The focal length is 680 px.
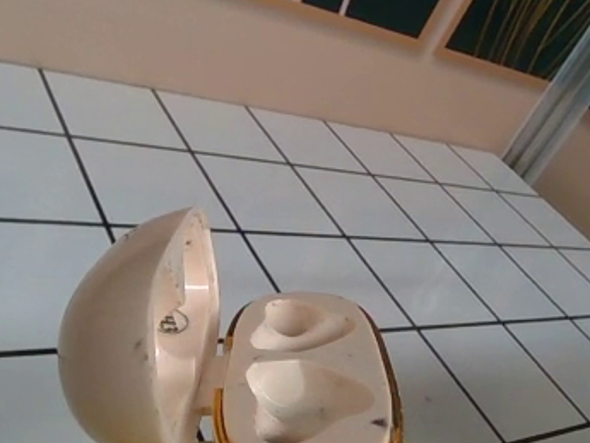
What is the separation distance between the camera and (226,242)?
1.515 feet

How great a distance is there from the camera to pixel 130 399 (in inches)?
2.67

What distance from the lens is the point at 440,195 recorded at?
70.5 cm

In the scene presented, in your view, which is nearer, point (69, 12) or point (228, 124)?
point (69, 12)

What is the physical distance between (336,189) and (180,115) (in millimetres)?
151

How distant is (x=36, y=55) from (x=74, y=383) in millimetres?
525

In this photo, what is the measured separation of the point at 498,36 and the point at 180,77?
38.0 centimetres

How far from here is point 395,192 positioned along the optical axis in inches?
25.88

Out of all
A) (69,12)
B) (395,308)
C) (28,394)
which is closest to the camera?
(28,394)

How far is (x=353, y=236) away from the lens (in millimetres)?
548

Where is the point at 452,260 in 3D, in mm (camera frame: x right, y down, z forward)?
(137, 35, 592)

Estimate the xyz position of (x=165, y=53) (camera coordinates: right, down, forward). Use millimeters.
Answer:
(-113, -146, 592)

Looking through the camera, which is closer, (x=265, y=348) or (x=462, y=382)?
(x=265, y=348)

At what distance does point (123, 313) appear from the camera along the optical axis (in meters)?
0.070

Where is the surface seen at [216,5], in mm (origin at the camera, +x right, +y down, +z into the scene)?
(-68, -185, 587)

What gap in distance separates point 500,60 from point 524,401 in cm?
46.9

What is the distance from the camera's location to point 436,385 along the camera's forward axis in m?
0.434

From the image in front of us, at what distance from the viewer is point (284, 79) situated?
67.1cm

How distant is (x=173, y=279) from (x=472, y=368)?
1.356 feet

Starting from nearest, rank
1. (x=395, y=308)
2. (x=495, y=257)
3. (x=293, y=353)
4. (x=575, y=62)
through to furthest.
(x=293, y=353), (x=395, y=308), (x=495, y=257), (x=575, y=62)

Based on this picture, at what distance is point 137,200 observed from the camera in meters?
0.455

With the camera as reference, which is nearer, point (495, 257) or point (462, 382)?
point (462, 382)

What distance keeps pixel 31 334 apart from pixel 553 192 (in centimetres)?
75.3
